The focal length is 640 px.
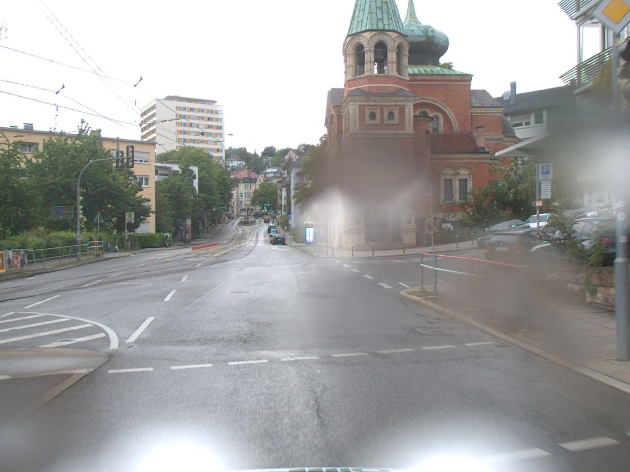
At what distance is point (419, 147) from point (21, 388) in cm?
4342

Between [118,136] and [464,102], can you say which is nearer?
[464,102]

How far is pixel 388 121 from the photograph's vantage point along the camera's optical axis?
149 feet

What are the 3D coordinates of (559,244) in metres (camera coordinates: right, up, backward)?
(5.22, -0.16, -13.63)

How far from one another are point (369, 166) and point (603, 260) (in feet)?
122

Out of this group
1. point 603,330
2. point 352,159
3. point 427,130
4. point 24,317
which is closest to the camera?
point 603,330

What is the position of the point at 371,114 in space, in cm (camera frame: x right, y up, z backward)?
(430, 892, -4887)

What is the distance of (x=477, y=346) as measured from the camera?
870 centimetres

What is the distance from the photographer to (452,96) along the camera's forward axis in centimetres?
5404

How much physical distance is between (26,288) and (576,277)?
15.3 m

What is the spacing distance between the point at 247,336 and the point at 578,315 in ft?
18.4

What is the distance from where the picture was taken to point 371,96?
45052 millimetres

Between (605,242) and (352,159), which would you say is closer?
(605,242)

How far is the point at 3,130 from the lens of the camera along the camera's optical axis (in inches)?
2705

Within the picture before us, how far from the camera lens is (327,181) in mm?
67271

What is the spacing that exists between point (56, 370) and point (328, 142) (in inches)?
2125

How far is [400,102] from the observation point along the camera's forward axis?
149ft

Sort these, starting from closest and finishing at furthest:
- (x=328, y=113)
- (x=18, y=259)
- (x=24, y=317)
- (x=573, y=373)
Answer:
(x=573, y=373), (x=24, y=317), (x=18, y=259), (x=328, y=113)

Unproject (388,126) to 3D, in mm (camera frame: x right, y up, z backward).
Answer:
(5229, 7463, -45329)

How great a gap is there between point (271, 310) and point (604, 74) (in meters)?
10.6

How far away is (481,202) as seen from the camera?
148 feet

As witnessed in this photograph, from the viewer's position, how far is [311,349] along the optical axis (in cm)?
845

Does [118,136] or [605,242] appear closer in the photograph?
[605,242]
